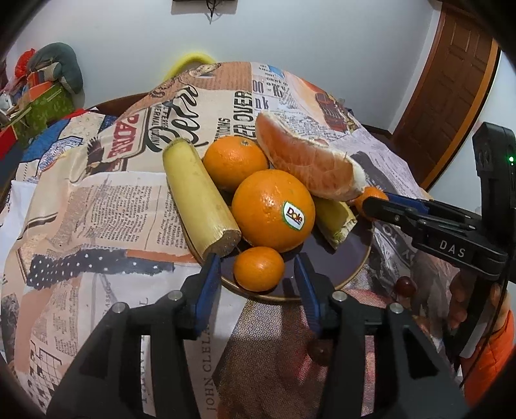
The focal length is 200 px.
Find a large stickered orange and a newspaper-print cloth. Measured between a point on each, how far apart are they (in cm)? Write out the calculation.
Large stickered orange: at (273, 208), depth ≈ 13.0 cm
Newspaper-print cloth: at (101, 239), depth ≈ 13.0 cm
Difference across the image ≈ 14.8 cm
Depth difference = 13.0 - 13.0 = 0.0 cm
Total distance = √(difference across the image² + depth difference²) = √(14.8² + 0.0²) = 14.8 cm
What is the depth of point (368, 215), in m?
0.161
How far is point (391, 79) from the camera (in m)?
1.330
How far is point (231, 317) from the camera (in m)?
0.124
